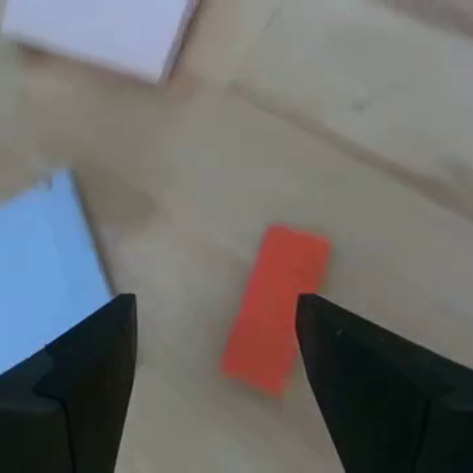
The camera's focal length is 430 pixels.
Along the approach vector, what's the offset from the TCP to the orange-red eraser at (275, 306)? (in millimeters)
16 mm

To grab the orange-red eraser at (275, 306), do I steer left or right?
right

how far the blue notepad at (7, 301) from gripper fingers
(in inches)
3.4 in

